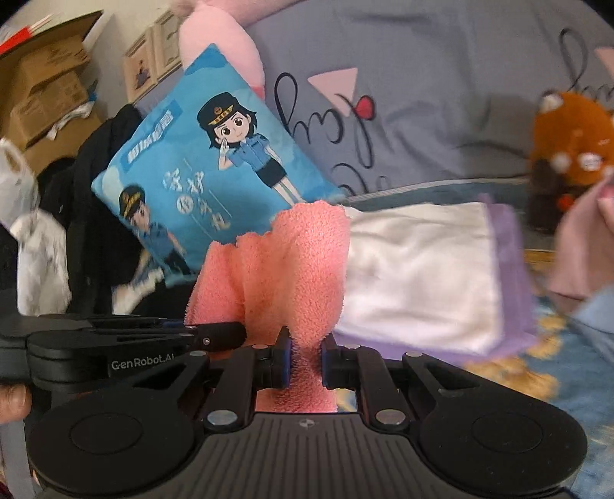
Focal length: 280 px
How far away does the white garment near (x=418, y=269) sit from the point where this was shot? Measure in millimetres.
290 millimetres
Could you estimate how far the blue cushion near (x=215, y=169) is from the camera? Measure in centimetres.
47.7 centimetres
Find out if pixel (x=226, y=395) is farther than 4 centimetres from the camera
yep
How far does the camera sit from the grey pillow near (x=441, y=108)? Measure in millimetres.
404 millimetres
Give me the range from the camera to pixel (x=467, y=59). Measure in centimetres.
33.0 centimetres
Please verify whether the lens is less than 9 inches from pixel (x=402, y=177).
nope
